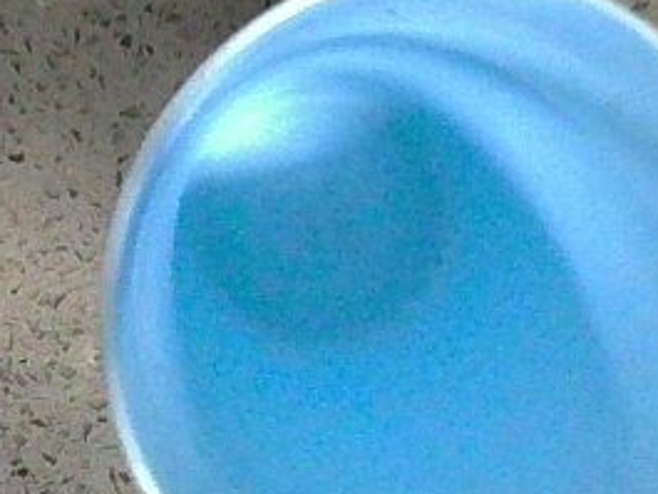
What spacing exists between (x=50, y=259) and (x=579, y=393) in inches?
3.77

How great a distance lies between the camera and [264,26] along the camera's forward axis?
9.6 centimetres

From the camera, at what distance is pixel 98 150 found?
0.180 metres

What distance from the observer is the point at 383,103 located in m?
0.186

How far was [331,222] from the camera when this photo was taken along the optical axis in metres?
0.189

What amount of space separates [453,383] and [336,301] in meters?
0.034

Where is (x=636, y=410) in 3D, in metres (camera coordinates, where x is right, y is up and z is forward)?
(0.038, -0.020, 0.128)

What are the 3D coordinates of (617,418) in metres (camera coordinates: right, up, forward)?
(0.036, -0.021, 0.130)

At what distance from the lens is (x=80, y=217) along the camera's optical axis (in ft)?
0.593

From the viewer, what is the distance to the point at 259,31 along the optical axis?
96 mm

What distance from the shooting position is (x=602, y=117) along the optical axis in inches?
5.10

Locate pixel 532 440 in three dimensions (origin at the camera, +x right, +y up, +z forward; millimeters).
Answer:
(27, -26, 139)

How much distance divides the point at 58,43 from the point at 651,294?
11.0 centimetres

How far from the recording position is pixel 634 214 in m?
0.134

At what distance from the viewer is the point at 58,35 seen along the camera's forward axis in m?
0.177
